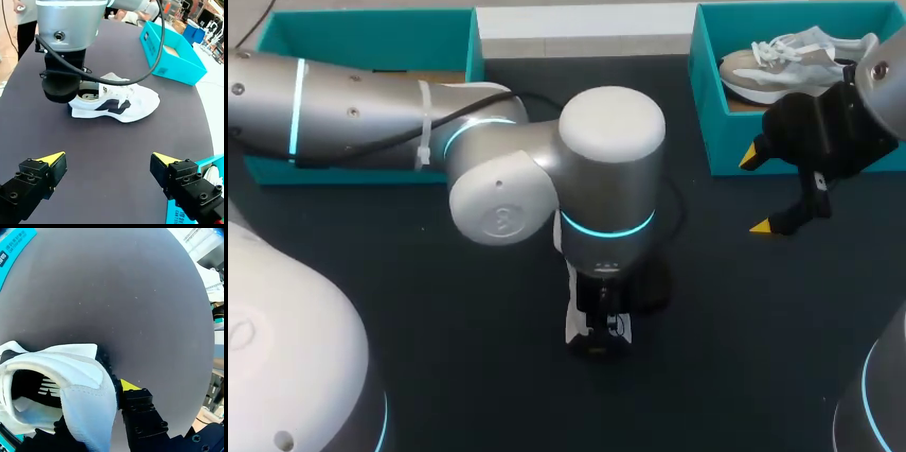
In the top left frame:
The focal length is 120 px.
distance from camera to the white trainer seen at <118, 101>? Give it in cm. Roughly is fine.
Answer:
Maybe 32 cm.
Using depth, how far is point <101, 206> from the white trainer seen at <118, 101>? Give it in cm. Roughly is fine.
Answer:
That's roughly 30 cm.
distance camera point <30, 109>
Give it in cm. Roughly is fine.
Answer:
The camera is 33 cm from point <30, 109>.
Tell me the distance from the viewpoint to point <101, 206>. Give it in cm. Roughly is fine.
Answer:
Estimated at 25 cm.
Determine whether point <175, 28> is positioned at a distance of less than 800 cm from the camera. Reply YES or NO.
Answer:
YES
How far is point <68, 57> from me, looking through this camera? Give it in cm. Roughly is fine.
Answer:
Close to 17 cm.
